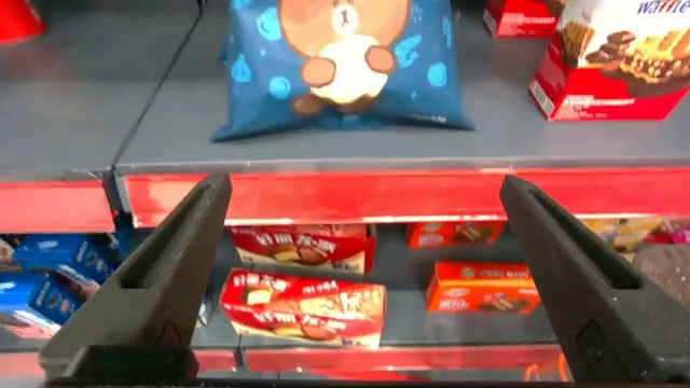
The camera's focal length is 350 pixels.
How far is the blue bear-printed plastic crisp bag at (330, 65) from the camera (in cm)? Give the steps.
Real size: about 16.0 cm
Endpoints: (228, 70), (456, 59)
Apparent size = sqrt((456 - 228)^2 + (70 - 59)^2) = 228 px
Distance from the camera = focal length * real size / apparent size = 350 * 16.0 / 228 = 24.6 cm
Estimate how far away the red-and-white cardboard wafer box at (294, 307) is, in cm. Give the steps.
Real size: about 23.8 cm
Endpoints: (220, 299), (384, 317)
Apparent size = sqrt((384 - 220)^2 + (317 - 299)^2) = 165 px
Distance from the camera = focal length * real size / apparent size = 350 * 23.8 / 165 = 50.5 cm
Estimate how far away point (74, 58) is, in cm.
36.9
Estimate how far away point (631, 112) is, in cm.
28.2
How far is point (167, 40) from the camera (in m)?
0.392
